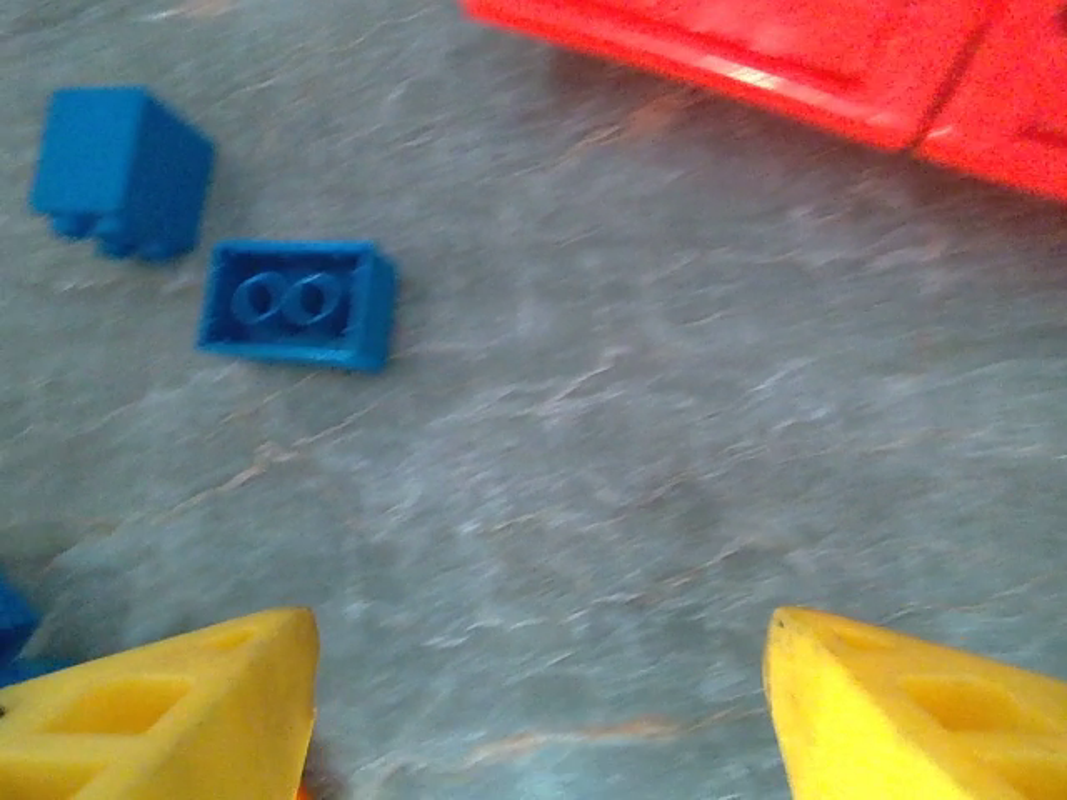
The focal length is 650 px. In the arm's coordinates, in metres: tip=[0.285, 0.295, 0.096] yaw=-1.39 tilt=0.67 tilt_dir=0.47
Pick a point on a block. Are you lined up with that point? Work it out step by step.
Block: pixel (125, 165)
Going straight down, the gripper lands at: (609, 584)
Gap right in the image: about -0.130 m
Gap up in the image: about 0.115 m
Image right, in the arm's axes = (cos(yaw), sin(yaw)) = (cos(-1.39), sin(-1.39)) = (0.180, -0.984)
Image up, in the arm's axes = (-sin(yaw), cos(yaw)) = (0.984, 0.180)
Move = gap right * image right + gap up * image up = -0.130 * (0.180, -0.984) + 0.115 * (0.984, 0.180) = (0.090, 0.149) m
Target = tip + move = (0.285, 0.295) + (0.090, 0.149) = (0.375, 0.444) m
Length of the move = sqrt(0.090^2 + 0.149^2) = 0.174 m
Lined up (within 0.02 m)? 0.174 >= 0.02, so no
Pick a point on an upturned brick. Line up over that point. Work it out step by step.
Upturned brick: pixel (299, 304)
Going straight down, the gripper lands at: (609, 584)
Gap right in the image: about -0.081 m
Gap up in the image: about 0.075 m
Image right, in the arm's axes = (cos(yaw), sin(yaw)) = (cos(-1.39), sin(-1.39)) = (0.180, -0.984)
Image up, in the arm's axes = (-sin(yaw), cos(yaw)) = (0.984, 0.180)
Move = gap right * image right + gap up * image up = -0.081 * (0.180, -0.984) + 0.075 * (0.984, 0.180) = (0.059, 0.093) m
Target = tip + move = (0.285, 0.295) + (0.059, 0.093) = (0.344, 0.388) m
Length of the move = sqrt(0.059^2 + 0.093^2) = 0.110 m
Lined up before the move (within 0.02 m)? 0.110 >= 0.02, so no
